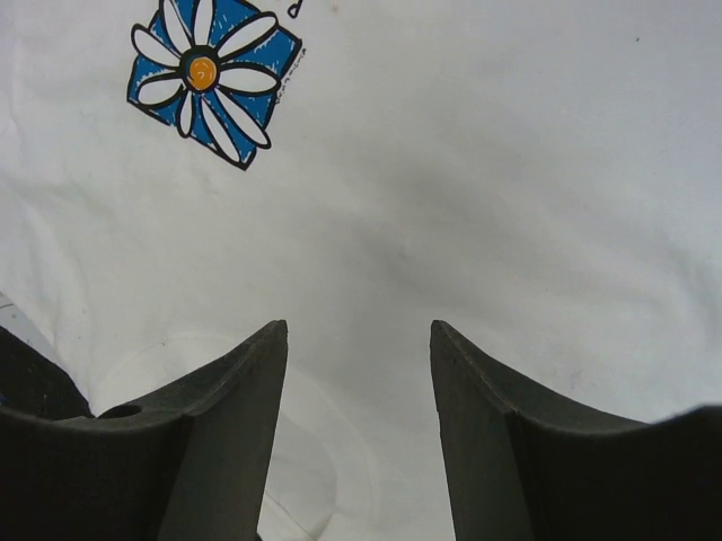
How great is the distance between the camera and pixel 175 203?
0.237 meters

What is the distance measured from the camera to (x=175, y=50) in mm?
209

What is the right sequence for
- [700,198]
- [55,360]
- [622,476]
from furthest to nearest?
[55,360] → [700,198] → [622,476]

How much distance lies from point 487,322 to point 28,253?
282mm

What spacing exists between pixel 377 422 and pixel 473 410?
0.513 feet

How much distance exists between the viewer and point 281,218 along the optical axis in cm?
22.1

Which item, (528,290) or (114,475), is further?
(528,290)

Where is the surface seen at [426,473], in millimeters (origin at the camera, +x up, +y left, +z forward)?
(-108, -36, 240)

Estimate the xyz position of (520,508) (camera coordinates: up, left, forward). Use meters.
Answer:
(-0.035, -0.024, 0.066)

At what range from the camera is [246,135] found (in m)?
0.214

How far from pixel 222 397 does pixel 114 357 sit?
238mm

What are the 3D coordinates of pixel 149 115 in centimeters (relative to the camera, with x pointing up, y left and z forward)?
(8.2, 10.8, 22.5)

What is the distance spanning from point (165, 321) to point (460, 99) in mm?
203

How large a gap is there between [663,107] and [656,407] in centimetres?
12.6

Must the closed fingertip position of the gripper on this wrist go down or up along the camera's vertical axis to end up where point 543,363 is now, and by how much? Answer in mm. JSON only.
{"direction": "down", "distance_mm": 21}

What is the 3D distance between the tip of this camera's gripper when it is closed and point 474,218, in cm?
8.1

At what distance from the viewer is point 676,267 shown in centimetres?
17.6

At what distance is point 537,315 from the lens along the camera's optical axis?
198 millimetres

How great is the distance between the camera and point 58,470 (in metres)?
0.044

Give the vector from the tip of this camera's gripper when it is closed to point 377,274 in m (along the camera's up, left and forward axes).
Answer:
(0.020, -0.009, 0.066)

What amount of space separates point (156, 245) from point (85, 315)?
80 millimetres

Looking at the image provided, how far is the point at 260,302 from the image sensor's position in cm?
23.9

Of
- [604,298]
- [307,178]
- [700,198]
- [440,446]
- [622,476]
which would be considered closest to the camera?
[622,476]

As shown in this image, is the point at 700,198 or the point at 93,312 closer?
the point at 700,198

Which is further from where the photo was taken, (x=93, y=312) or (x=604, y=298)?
(x=93, y=312)

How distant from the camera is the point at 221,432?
3.24 inches

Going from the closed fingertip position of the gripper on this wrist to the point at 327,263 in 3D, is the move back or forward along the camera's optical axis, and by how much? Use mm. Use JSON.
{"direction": "forward", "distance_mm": 71}
